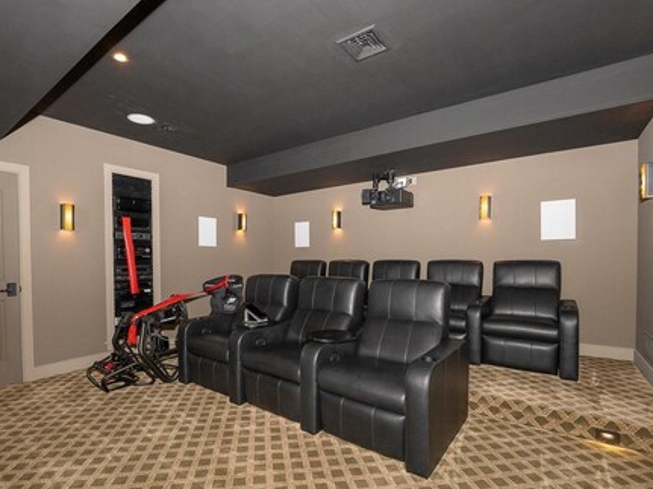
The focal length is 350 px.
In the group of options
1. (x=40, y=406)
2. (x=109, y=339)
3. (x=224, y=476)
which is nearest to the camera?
(x=224, y=476)

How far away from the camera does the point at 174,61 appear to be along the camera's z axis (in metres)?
3.00

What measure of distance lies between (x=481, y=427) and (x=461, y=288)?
209cm

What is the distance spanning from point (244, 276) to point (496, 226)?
4350mm

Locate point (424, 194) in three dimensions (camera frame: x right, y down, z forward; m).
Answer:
(1.57, -0.77, 5.87)

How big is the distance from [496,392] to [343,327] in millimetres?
1443

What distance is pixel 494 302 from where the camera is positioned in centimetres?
422

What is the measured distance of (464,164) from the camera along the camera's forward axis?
5.34 m

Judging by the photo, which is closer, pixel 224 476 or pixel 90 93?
pixel 224 476

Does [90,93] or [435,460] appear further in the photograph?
[90,93]

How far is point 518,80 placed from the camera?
3.54 meters

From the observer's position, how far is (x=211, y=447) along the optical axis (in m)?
2.42

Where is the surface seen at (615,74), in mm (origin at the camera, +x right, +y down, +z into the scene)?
(2462, -1428, 3282)

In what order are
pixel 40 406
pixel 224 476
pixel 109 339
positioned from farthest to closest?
pixel 109 339 → pixel 40 406 → pixel 224 476

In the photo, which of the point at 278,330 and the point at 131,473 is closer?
the point at 131,473

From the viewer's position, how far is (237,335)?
321cm

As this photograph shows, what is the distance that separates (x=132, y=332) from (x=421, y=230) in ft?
14.6

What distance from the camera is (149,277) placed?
4987mm

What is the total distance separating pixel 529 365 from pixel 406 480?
84.6 inches

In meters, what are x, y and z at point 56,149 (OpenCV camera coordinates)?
(-3.27, -1.13, 4.15)

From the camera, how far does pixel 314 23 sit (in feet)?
8.58

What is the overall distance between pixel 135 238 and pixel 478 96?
4.63 meters

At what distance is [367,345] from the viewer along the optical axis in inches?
112
